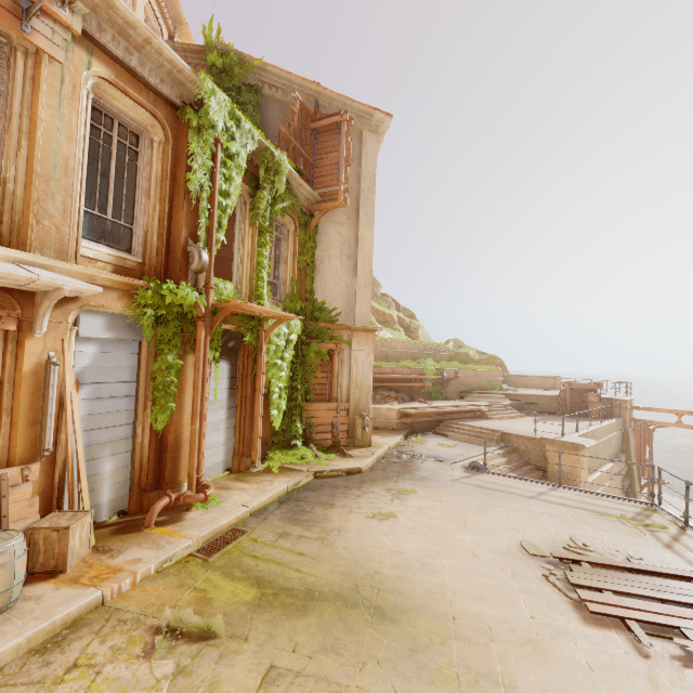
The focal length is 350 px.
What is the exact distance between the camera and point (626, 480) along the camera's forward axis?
19.8 meters

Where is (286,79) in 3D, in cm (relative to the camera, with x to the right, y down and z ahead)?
(-206, -916, 1189)

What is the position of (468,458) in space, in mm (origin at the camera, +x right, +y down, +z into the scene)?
(4515, 4154, 12844)

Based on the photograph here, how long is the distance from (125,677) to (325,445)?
9089 millimetres

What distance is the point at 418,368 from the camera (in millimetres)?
20547

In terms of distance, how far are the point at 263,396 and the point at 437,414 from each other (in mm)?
10071

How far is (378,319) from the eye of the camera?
3058cm

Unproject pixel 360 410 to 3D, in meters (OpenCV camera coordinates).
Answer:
(0.51, 2.45, 13.16)

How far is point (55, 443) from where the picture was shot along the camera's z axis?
550 centimetres

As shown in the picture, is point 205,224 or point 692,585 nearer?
point 692,585

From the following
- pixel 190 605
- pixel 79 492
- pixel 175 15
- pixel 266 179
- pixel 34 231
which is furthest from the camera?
pixel 175 15

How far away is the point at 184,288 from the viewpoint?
725cm

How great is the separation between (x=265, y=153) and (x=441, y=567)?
10394 millimetres

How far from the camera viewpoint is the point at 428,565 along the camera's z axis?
5.80m

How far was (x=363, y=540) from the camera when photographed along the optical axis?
21.4ft

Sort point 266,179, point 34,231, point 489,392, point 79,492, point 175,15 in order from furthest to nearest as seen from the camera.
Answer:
point 489,392 > point 175,15 > point 266,179 > point 79,492 > point 34,231

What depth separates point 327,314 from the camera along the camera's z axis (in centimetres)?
1289

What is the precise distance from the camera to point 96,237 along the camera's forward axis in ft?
21.2

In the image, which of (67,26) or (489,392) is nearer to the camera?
(67,26)

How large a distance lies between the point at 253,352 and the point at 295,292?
3015 mm

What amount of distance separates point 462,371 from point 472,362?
262 inches

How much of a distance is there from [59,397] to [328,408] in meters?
8.23

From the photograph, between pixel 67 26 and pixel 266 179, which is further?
pixel 266 179
